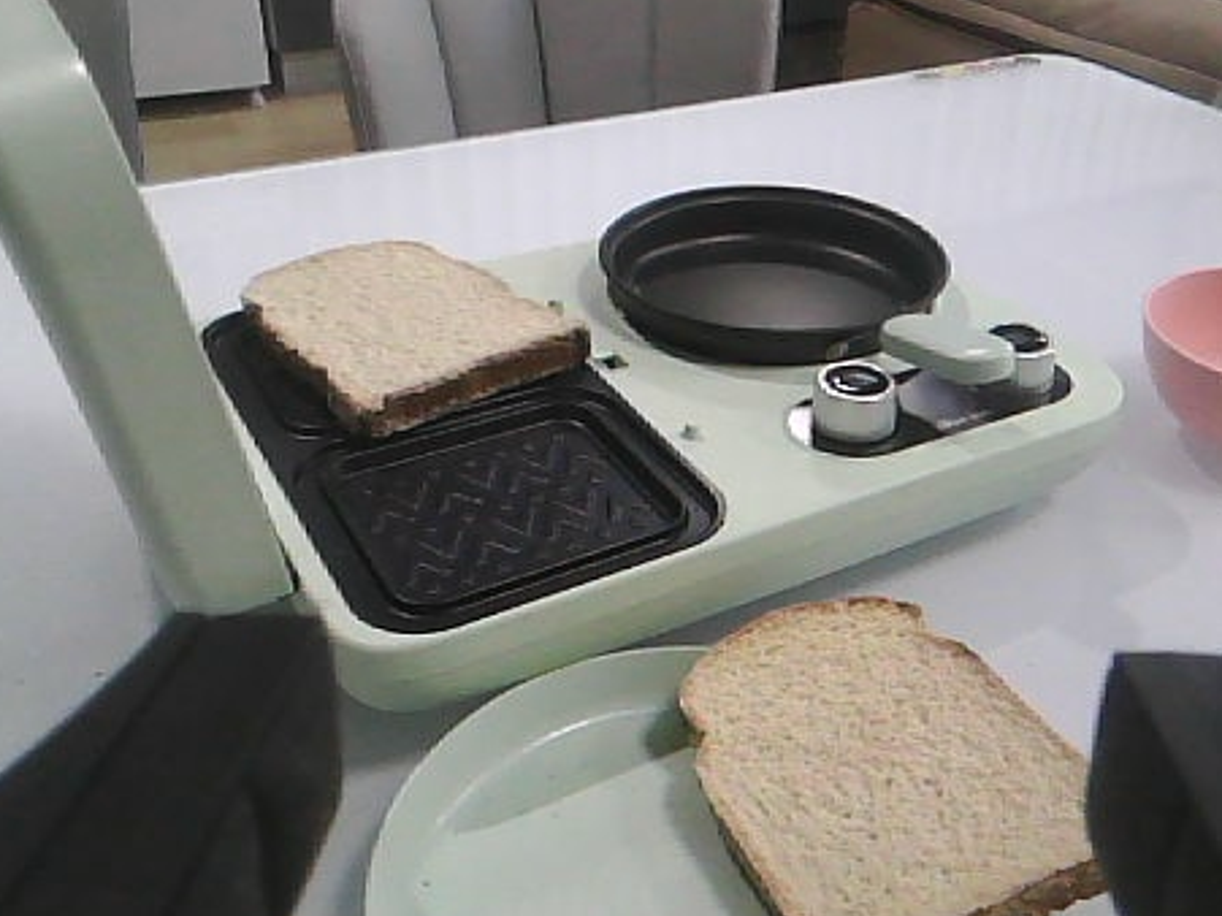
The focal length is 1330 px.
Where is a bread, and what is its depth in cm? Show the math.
Location: (895, 798)
Endpoints: (737, 853), (1027, 706)
Span in pixels = √((1027 − 737)² + (853 − 706)²) = 325 px
Real span ≈ 10.5 cm
Distance from the camera = focal length × real span ÷ span in pixels = 1330 × 10.5 ÷ 325 = 43.0 cm
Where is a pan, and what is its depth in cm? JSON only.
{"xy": [732, 275], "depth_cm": 65.6}
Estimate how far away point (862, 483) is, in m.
0.494
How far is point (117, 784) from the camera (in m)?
0.084
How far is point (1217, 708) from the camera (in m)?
0.096
